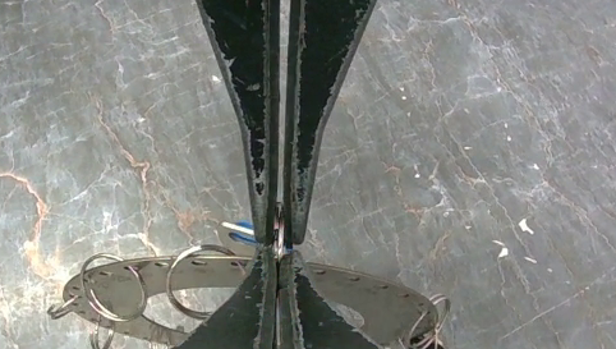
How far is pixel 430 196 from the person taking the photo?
0.361 m

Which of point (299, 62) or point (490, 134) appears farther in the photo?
point (490, 134)

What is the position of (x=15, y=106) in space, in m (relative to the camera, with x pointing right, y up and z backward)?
(-0.191, 0.044, -0.355)

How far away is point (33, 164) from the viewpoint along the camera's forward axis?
33.8cm

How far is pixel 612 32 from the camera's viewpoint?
445 mm

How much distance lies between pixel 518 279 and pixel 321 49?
274 millimetres

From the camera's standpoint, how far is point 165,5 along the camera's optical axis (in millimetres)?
406

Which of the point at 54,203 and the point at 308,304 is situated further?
the point at 54,203

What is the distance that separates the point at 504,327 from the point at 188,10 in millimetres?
303

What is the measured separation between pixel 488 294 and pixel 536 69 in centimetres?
18.2

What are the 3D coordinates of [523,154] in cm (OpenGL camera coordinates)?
(14.7, 1.4, -38.4)

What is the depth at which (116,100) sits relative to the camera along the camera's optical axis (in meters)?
0.366

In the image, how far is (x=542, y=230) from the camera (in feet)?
1.180

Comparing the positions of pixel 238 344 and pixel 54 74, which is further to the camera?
pixel 54 74

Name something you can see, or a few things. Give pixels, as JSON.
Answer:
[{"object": "keyring", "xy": [359, 289]}]

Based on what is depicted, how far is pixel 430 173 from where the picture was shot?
0.369m

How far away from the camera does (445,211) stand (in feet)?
1.173

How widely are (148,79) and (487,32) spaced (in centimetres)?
25.5
